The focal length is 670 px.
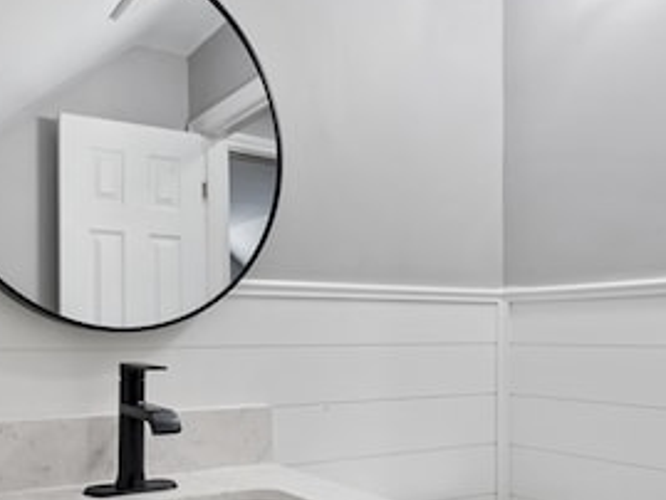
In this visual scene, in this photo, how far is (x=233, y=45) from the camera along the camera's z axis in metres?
1.23

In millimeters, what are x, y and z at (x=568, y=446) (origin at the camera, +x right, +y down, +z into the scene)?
(462, 415, 1506)

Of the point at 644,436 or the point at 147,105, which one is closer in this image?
the point at 147,105

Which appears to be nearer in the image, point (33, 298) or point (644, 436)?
point (33, 298)

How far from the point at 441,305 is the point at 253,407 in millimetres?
529

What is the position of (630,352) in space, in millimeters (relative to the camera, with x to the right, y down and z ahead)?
(531, 206, 1427)

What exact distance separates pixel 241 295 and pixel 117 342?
0.83 ft

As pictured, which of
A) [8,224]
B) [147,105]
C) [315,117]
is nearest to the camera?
[8,224]

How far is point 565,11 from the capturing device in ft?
5.32

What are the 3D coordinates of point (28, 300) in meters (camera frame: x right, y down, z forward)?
(-0.46, 0.07, 0.93)

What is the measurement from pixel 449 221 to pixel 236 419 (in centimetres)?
69

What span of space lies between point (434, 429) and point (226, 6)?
0.95m

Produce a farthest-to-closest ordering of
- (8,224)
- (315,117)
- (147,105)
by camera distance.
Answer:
(315,117) > (147,105) > (8,224)

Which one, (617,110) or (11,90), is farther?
(617,110)

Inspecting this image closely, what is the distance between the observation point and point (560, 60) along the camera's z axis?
1.62 meters

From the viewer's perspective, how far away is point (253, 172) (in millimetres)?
1223

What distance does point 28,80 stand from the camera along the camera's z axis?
3.22 ft

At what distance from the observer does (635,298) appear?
1.43 meters

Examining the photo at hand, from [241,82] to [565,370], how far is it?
89 cm

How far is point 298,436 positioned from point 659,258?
2.39 ft

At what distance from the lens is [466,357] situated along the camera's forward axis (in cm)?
158

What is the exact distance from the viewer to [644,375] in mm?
1405

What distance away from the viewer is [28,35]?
39.1 inches
